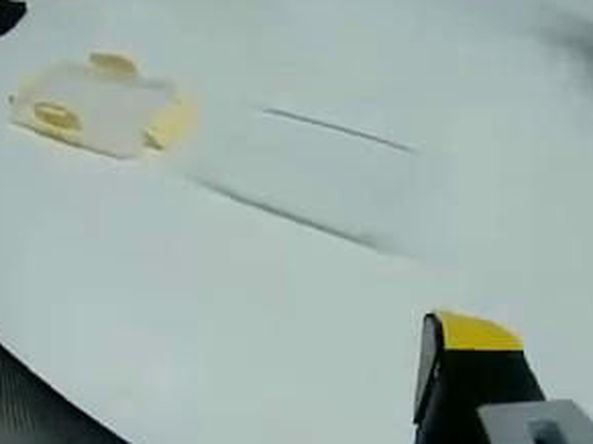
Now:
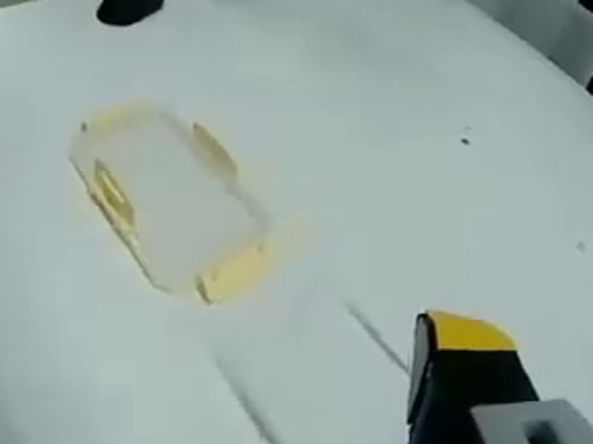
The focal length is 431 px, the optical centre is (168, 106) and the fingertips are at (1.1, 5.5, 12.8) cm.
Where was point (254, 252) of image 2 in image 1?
[175, 104]
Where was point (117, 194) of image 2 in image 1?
[59, 113]
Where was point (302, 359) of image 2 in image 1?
[249, 150]
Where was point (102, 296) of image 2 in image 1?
[83, 181]
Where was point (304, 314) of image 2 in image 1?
[234, 125]
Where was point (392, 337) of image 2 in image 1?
[311, 114]
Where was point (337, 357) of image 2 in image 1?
[275, 139]
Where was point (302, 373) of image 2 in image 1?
[255, 158]
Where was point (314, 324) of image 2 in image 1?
[245, 127]
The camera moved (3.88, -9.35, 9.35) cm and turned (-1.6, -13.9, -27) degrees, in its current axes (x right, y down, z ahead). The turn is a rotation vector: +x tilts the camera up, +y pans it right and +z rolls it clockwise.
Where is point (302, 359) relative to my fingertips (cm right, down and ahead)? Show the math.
In image 1: (249, 150)
Lens distortion: too large to triangulate
Estimated depth ≈ 23.7 cm
Right of the camera ≈ 8.8 cm
Down from the camera ≈ 16.5 cm
Offset = (right, down, depth) − fingertips = (8.8, 16.5, 23.7) − (1.1, 5.5, 12.8) = (7.7, 11.0, 10.9) cm
Would closing now pinch that exact spot? no
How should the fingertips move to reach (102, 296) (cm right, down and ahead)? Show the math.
In image 1: (83, 181)
Lens distortion: too large to triangulate
Estimated depth ≈ 26.8 cm
Right of the camera ≈ -4.4 cm
Down from the camera ≈ 12.8 cm
Offset = (right, down, depth) − fingertips = (-4.4, 12.8, 26.8) − (1.1, 5.5, 12.8) = (-5.5, 7.3, 14.0) cm
Would closing now pinch that exact spot? no
